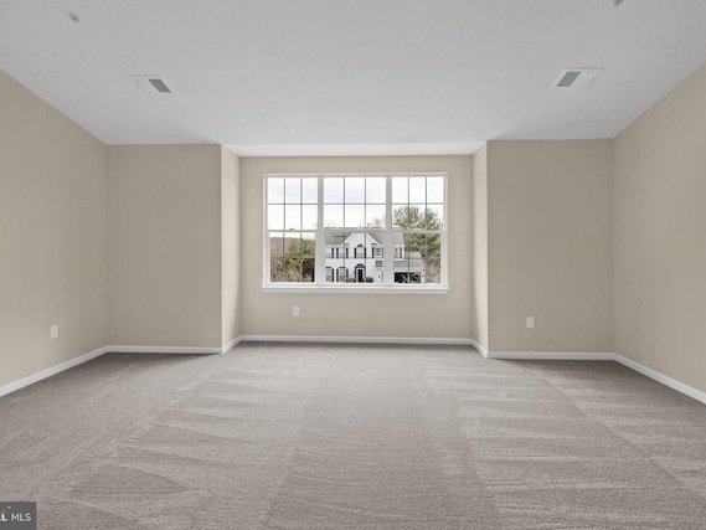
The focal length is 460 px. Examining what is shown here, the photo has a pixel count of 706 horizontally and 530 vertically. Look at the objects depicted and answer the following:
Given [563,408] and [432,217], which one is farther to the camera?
[432,217]

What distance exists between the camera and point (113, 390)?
383cm

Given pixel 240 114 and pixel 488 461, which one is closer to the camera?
pixel 488 461

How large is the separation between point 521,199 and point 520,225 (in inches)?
11.4

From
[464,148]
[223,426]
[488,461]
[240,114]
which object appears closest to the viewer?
[488,461]

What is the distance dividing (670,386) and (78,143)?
615 cm

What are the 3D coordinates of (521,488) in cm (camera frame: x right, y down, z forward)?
(82, 108, 222)

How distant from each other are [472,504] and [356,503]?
522mm

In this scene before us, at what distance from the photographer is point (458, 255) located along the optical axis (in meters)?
5.84

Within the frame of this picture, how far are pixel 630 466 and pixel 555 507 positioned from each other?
711 millimetres

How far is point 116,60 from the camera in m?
3.61

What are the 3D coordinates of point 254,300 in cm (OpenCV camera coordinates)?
(-129, 47, 596)

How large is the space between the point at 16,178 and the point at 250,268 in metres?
2.71

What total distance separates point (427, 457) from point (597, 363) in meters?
3.23

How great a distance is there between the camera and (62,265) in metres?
4.50

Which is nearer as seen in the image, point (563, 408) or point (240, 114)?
point (563, 408)

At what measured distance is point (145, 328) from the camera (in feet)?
17.5

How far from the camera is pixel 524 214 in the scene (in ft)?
16.7

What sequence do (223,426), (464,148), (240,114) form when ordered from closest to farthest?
(223,426) → (240,114) → (464,148)

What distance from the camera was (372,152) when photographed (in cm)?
562

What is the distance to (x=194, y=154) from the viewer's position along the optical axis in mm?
5239

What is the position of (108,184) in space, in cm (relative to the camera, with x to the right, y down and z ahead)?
(-286, -94, 530)

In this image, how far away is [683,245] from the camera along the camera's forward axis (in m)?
3.84
